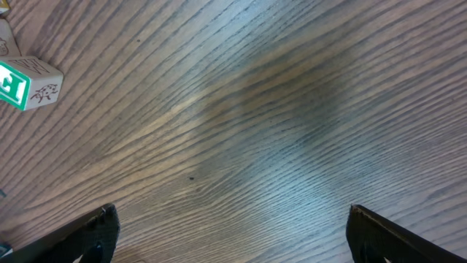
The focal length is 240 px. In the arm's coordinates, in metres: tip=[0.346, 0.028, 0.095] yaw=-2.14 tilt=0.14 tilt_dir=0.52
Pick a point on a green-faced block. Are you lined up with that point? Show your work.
Green-faced block: pixel (27, 83)
Going straight down, the gripper lands at: (248, 128)
Offset right in the picture ≈ -0.163 m
Offset up in the picture ≈ 0.037 m
Picture right, in the arm's axes = (cos(yaw), sin(yaw)) = (cos(-2.14), sin(-2.14)) = (-0.539, -0.842)
Picture up, in the arm's axes = (-sin(yaw), cos(yaw)) = (0.842, -0.539)
Move = offset right × picture right + offset up × picture up = -0.163 × (-0.539, -0.842) + 0.037 × (0.842, -0.539) = (0.119, 0.117) m
New position = tip + move = (0.346, 0.028) + (0.119, 0.117) = (0.465, 0.145) m
Length of the move = √(0.119² + 0.117²) = 0.167 m
Lined up (within 0.02 m)? 0.167 ≥ 0.02, so no
